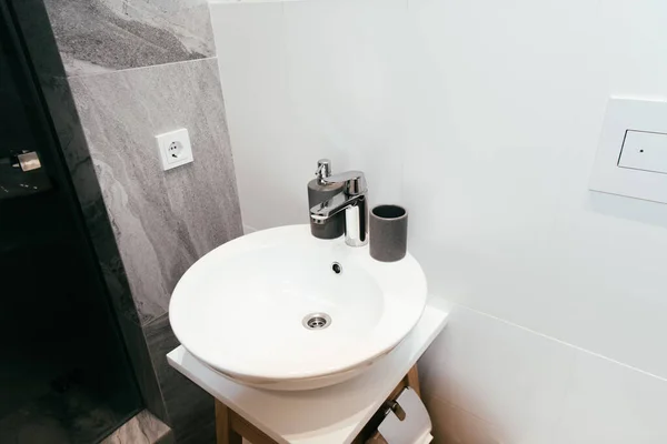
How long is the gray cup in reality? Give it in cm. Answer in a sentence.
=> I'd put the gray cup at 10.1 cm.
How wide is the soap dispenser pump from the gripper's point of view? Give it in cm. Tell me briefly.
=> roughly 6.8 cm
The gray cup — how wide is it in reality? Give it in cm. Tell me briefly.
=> Best guess: 6.9 cm.
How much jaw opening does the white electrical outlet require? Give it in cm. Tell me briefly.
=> Roughly 8.4 cm.
